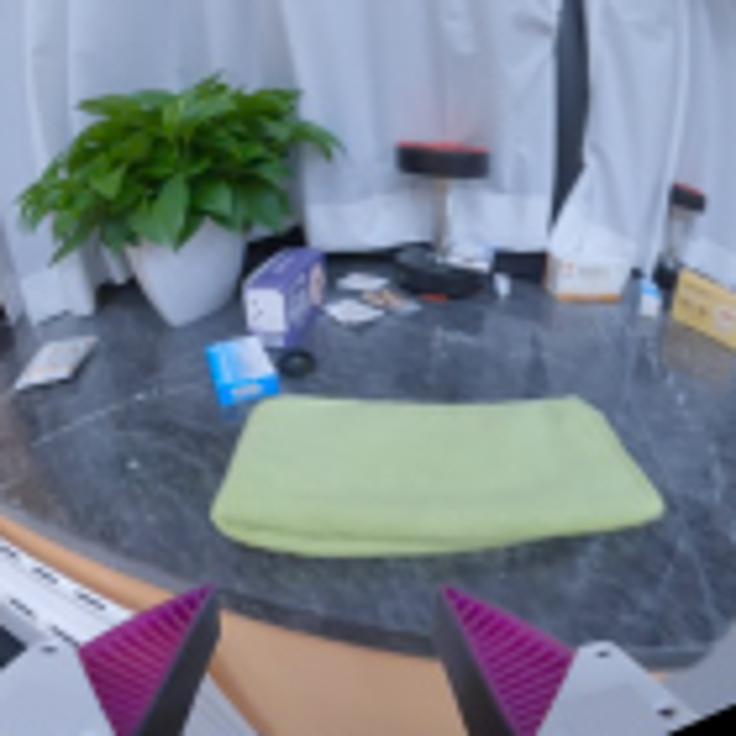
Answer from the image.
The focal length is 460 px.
Input: Next, the distance between the dark marble-look table near (113, 465) and the leafy potted plant near (176, 181).
A) 13.8 inches
B) 9.8 inches
Output: A
Input: Please determine how far apart the green towel near (433, 475) and the spot at pixel (375, 375) are.
A) 8.5 inches
B) 5.0 inches
Output: A
Input: In three-dimensional space, how far apart are the spot at pixel (407, 428) and the spot at pixel (460, 454)?
A) 4.0 inches
B) 2.4 inches
Output: B
Input: For this image, determine the depth of the dark marble-look table near (113, 465).
A) 26.1 inches
B) 11.2 inches
C) 39.9 inches
D) 17.1 inches
Output: D
